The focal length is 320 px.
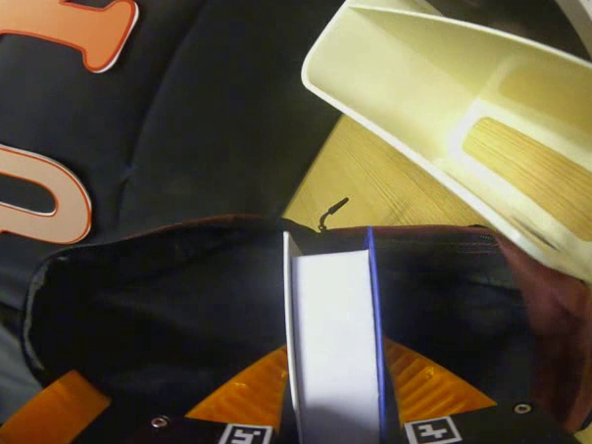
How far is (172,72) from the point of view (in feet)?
1.130

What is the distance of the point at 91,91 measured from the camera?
32.6 cm

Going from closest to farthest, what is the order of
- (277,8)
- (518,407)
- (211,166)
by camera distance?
(518,407), (277,8), (211,166)

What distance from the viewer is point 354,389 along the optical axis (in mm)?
102

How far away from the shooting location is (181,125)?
40.6 centimetres

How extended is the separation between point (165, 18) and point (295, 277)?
39.2cm

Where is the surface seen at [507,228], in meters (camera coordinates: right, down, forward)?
(0.077, 0.004, 0.097)

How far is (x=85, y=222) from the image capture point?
1.549 ft

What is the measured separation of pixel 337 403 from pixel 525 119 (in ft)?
0.914

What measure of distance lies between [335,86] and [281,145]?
27.0 cm

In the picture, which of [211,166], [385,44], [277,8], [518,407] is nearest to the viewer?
[518,407]

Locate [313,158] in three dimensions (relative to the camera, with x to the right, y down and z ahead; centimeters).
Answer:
(2.9, -12.6, 54.0)

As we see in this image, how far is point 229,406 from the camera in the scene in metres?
0.088

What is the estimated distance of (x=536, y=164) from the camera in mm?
196

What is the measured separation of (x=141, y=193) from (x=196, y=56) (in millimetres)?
257

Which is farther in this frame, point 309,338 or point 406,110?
point 406,110

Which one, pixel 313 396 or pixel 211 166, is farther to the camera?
pixel 211 166

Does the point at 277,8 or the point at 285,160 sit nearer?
the point at 277,8

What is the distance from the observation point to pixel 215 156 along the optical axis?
1.520 ft

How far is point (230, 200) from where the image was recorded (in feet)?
1.767

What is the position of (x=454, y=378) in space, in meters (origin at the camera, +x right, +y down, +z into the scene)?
(0.057, 0.067, 0.092)

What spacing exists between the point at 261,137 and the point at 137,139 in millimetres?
189

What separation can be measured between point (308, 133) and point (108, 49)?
346 mm
